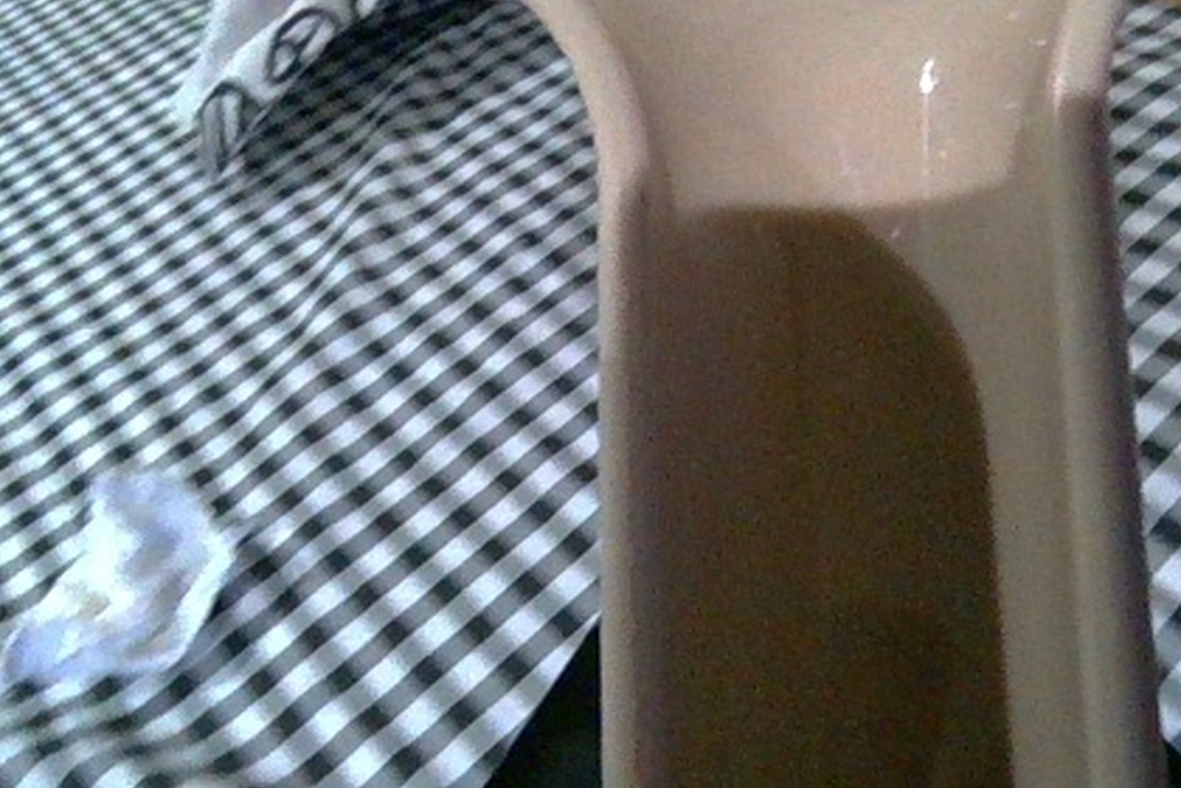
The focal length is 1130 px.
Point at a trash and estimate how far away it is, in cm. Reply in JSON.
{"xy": [113, 581], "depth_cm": 41.5}
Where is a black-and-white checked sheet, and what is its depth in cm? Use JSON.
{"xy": [375, 344], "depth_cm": 48.7}
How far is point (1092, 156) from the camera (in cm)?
6.8
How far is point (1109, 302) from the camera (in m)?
0.066
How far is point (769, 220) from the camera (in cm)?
9.2
